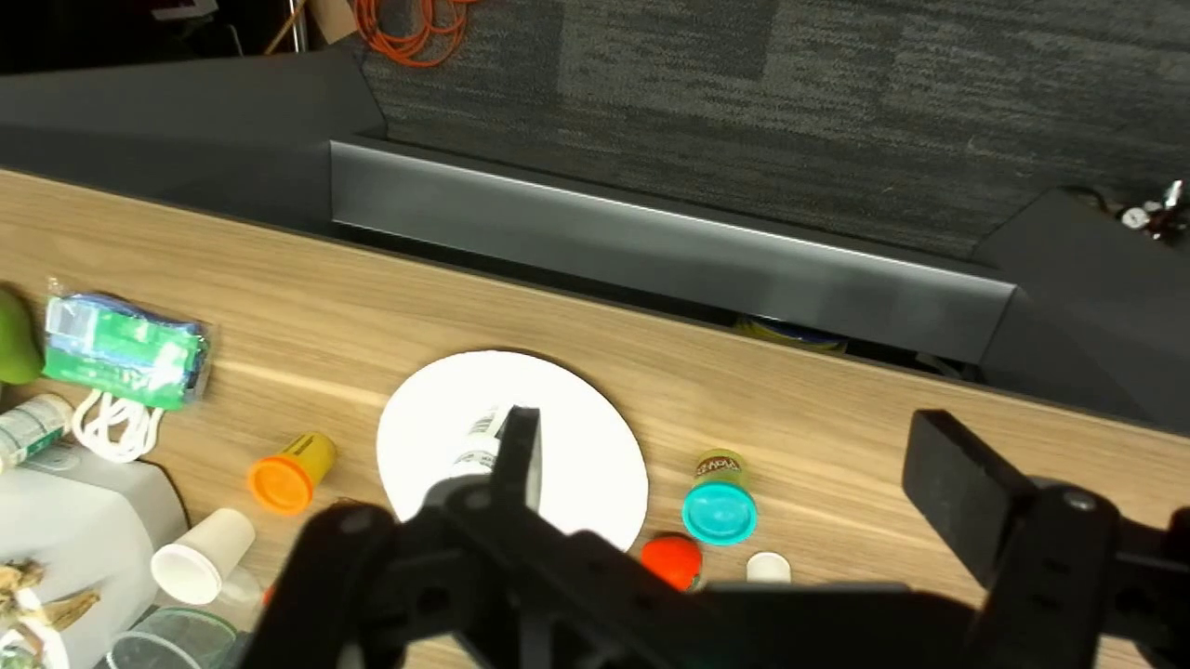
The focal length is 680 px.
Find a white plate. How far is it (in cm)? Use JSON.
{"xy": [592, 463], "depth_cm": 53.6}
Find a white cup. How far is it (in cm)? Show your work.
Pixel: (191, 565)
Edges: (189, 531), (223, 581)
Span in the image = √((223 − 189)² + (581 − 531)²) = 60 px
Real span ≈ 5.3 cm
Depth = focal length × real span / span in the image = 680 × 5.3 / 60 = 60.1 cm
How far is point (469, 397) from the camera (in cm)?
52.5
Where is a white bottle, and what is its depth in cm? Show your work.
Pixel: (34, 424)
Edges: (16, 407), (41, 449)
Span in the image = √((41 − 16)² + (449 − 407)²) = 49 px
Real span ≈ 4.1 cm
Depth = focal length × real span / span in the image = 680 × 4.1 / 49 = 56.9 cm
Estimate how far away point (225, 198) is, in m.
1.032
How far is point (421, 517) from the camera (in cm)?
11.8
